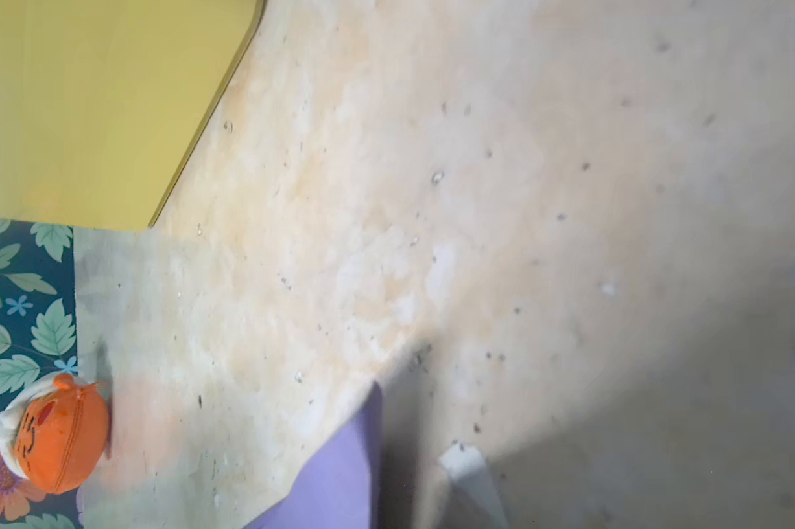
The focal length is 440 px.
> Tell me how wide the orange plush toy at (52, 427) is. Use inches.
3.9 inches
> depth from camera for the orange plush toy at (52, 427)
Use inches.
14.4 inches
